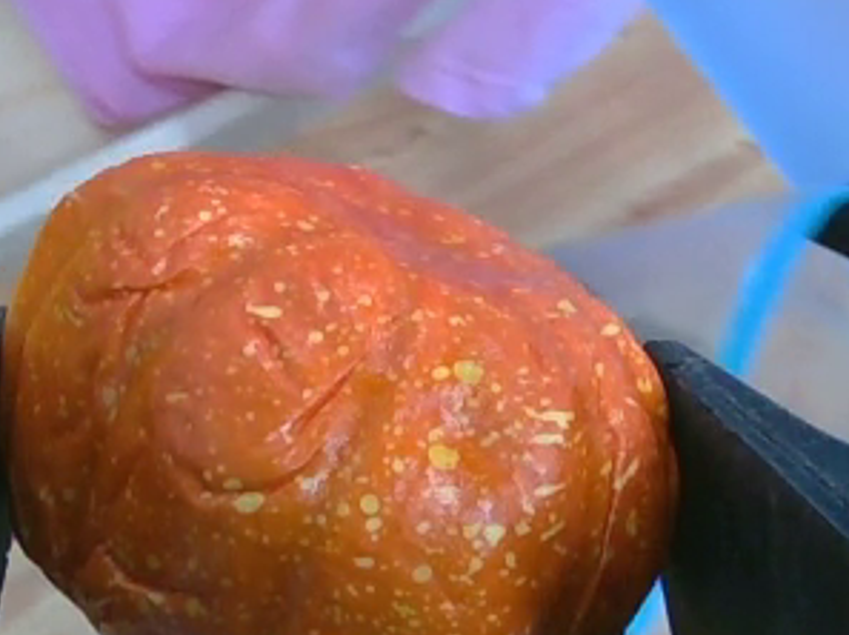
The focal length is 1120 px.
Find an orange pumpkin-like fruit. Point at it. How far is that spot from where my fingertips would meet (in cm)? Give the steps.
Where the fingertips would meet: at (337, 352), depth ≈ 14.9 cm
Orange pumpkin-like fruit: at (341, 461), depth ≈ 9.8 cm
Ahead = object depth - fingertip depth = 9.8 - 14.9 = -5.1 cm
Right of the fingertips ≈ 0.1 cm
Down from the fingertips ≈ 0.3 cm
Straight-line distance = sqrt(ahead^2 + right^2 + down^2) = sqrt((-5.1)^2 + 0.1^2 + 0.3^2) = 5.1 cm
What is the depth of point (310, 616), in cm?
9.8
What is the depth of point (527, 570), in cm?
10.1
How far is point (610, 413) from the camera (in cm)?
11.3
